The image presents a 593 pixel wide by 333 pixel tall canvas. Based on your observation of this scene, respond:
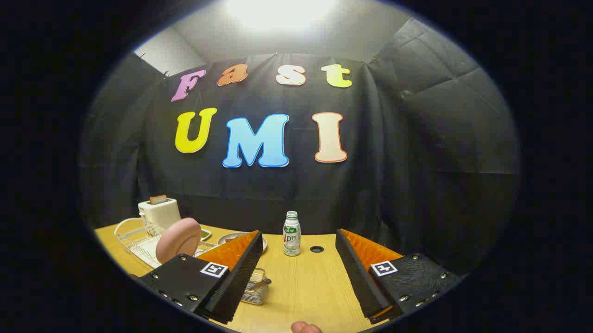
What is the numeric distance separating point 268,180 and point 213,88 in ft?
2.427

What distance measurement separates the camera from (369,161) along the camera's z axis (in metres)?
0.667

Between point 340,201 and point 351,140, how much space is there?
328mm

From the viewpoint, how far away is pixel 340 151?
2.195 feet

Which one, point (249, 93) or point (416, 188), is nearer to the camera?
point (416, 188)

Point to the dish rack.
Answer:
(134,238)

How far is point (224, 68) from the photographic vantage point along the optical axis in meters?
0.674

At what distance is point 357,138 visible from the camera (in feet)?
2.198

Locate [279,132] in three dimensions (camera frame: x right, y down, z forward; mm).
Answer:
(-98, -210, 666)

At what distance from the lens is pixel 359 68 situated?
0.702 m

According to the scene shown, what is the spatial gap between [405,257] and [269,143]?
670 millimetres

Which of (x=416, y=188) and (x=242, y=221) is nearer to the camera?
(x=416, y=188)

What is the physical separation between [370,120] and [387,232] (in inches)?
25.63

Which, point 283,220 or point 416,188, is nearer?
point 416,188

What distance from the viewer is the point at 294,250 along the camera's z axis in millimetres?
426

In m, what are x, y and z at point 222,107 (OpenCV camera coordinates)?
(-0.421, -0.401, 0.665)

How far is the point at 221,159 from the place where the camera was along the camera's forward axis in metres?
0.655

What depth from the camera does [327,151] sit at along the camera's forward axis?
2.189ft
